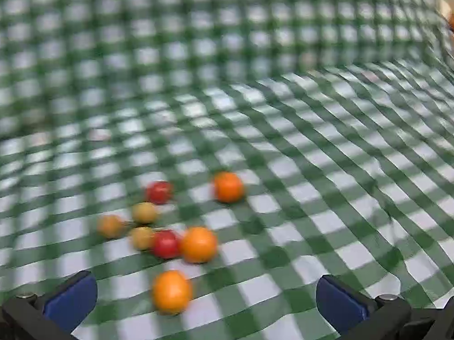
Query: The red tomato at column 167, row 247 is how far from the yellow fruit at column 144, row 213?
Result: 3 in
Query: Quick one: is the orange fruit at column 199, row 243 under 3 in wide? Answer yes or no.
Result: Yes
Query: If I'm looking through this camera, how far away is the orange fruit at column 199, row 243?
Result: 14 in
